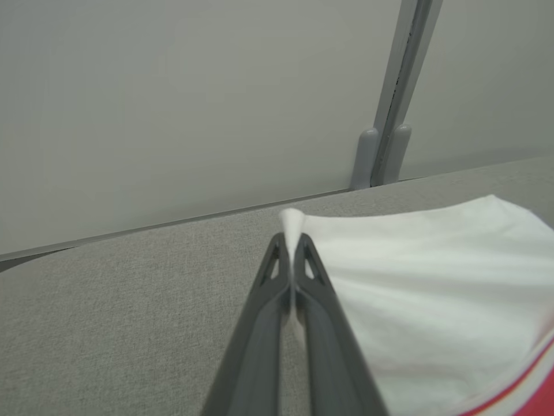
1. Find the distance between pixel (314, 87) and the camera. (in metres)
0.480m
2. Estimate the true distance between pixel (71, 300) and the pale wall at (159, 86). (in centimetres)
32.8cm
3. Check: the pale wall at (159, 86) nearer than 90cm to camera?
yep
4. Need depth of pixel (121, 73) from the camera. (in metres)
0.411m
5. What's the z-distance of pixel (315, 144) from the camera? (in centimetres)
56.3cm
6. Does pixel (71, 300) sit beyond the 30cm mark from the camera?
nope
